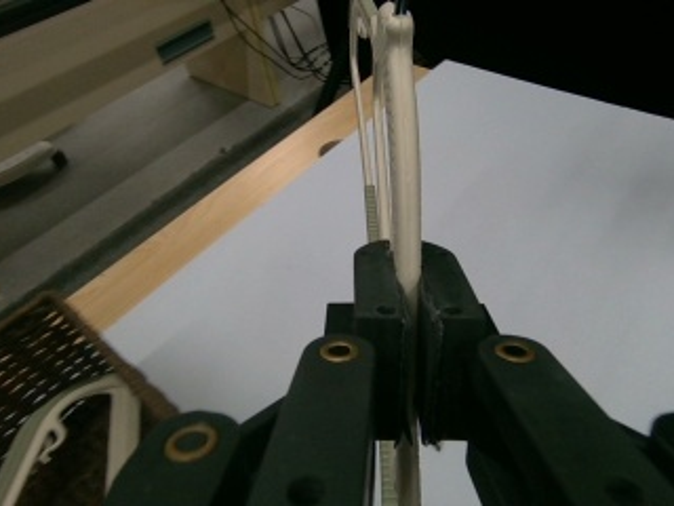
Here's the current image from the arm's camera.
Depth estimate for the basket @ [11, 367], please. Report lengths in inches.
roughly 13.1 inches
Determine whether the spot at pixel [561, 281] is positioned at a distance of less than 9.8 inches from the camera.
no
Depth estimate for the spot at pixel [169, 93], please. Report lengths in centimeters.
roughly 203.9 centimeters
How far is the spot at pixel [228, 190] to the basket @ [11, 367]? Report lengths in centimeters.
roughly 32.3 centimeters
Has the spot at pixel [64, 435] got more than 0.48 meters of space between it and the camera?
no
